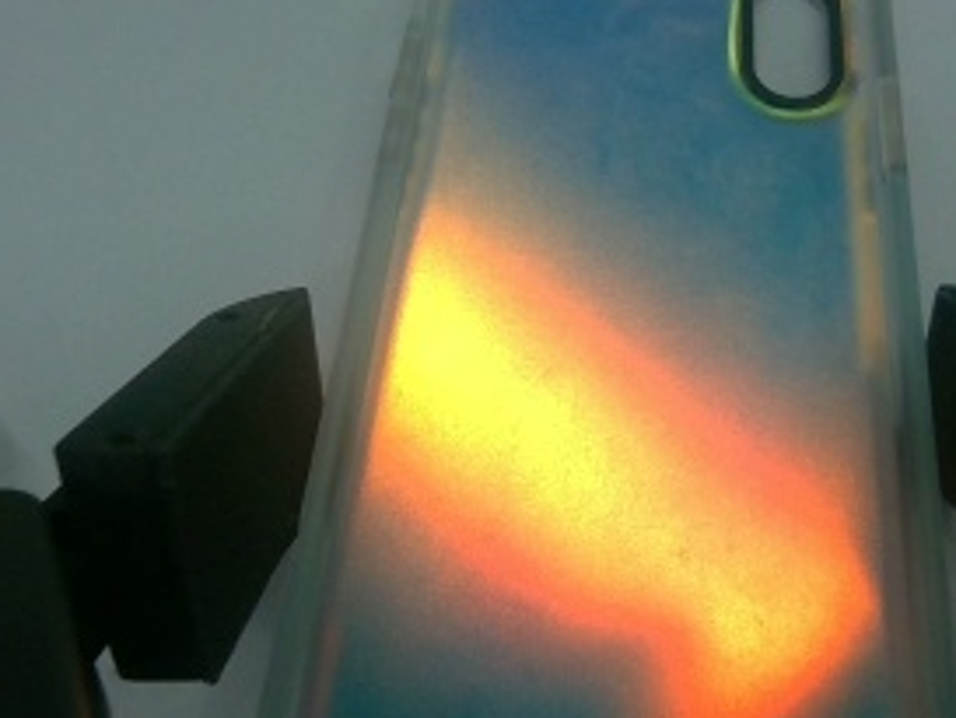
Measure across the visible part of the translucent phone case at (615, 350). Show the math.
True size ≈ 6.8 cm
Endpoints: (341, 350), (922, 350)
Size in pixels = 922 − 341 = 581 px
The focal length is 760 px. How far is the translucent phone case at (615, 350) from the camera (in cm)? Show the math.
Distance = focal length × true size ÷ size in pixels = 760 × 6.8 ÷ 581 = 8.9 cm
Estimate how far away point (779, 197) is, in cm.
9.5
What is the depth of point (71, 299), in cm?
10.9
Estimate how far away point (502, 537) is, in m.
0.082
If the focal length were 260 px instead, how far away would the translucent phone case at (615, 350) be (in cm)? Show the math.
Distance = focal length × true size ÷ size in pixels = 260 × 6.8 ÷ 581 = 3.0 cm
